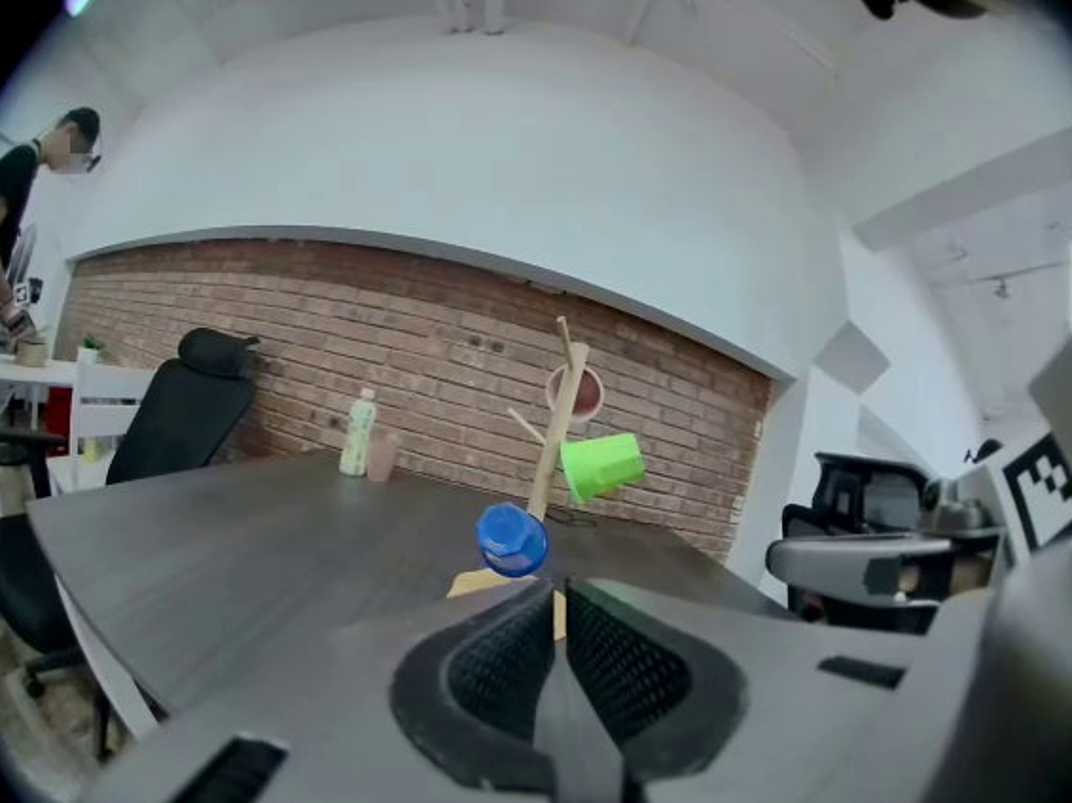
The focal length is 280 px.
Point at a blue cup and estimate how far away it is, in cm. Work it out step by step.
Pixel: (510, 536)
Edge pixels: (479, 519), (541, 563)
Apparent span = √((541 − 479)² + (563 − 519)²) = 76 px
Actual span ≈ 7.0 cm
Depth = focal length × actual span / apparent span = 280 × 7.0 / 76 = 25.8 cm
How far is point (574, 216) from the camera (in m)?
0.75
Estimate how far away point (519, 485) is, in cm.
89.1
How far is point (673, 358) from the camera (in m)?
0.96
